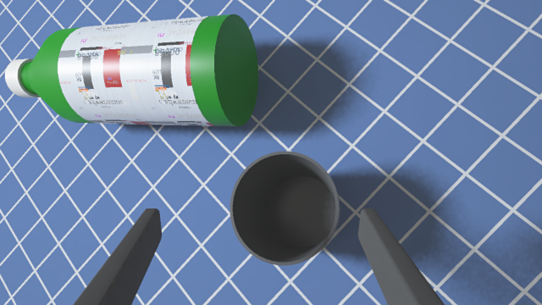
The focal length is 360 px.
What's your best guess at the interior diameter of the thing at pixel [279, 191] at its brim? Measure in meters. 0.055 meters
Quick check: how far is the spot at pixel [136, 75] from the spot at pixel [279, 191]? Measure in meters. 0.113 meters
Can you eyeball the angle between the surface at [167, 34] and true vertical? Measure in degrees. 72 degrees
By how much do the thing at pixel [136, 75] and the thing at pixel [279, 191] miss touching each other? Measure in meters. 0.036 meters
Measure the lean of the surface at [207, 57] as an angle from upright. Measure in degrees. 80 degrees
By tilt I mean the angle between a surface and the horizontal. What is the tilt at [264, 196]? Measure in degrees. 82 degrees
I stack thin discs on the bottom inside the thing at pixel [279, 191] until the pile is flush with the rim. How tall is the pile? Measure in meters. 0.046 meters
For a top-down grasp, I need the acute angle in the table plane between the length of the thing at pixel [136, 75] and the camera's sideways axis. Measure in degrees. 6 degrees
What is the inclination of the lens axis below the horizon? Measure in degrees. 69 degrees
